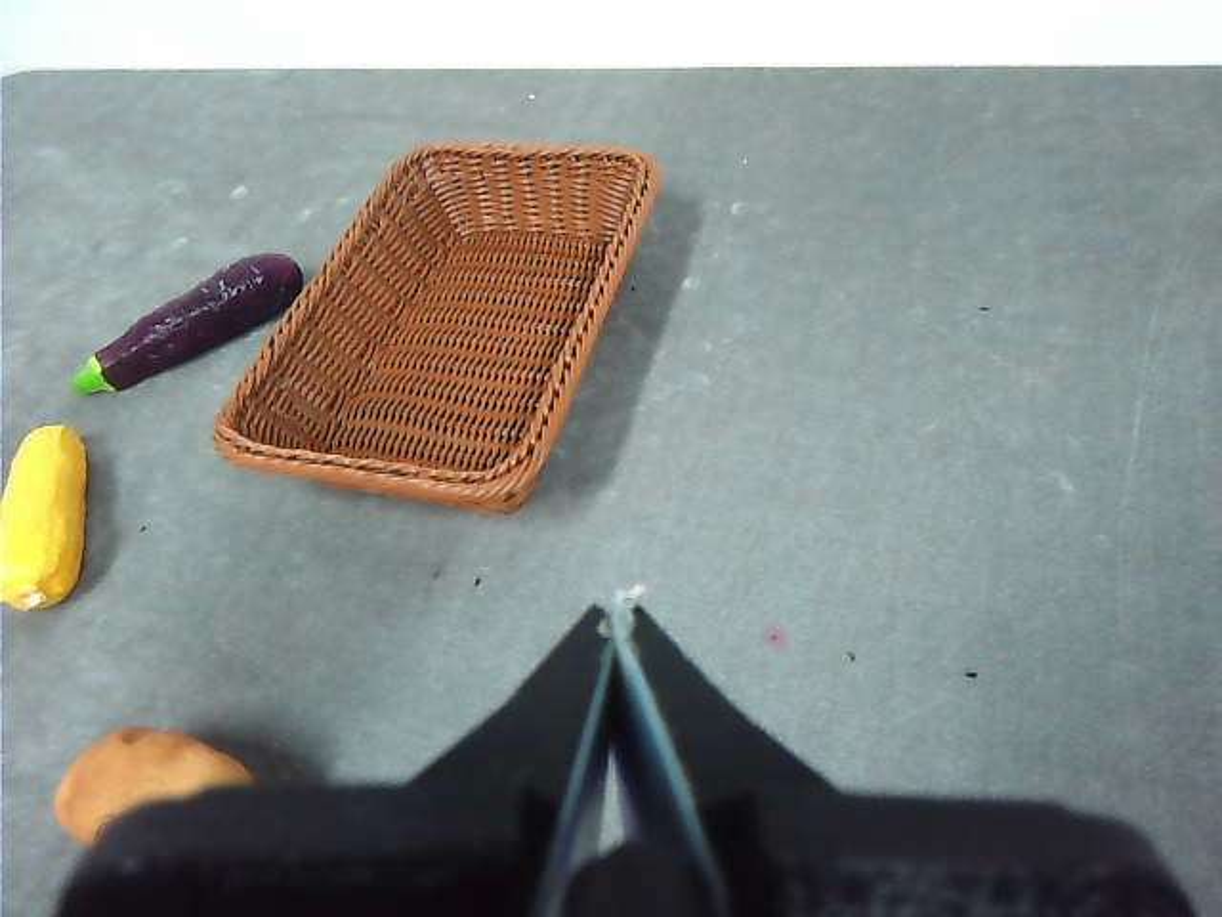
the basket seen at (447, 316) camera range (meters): 0.57
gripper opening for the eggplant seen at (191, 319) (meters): 0.04
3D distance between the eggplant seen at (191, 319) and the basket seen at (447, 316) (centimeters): 17
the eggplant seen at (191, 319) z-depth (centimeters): 58
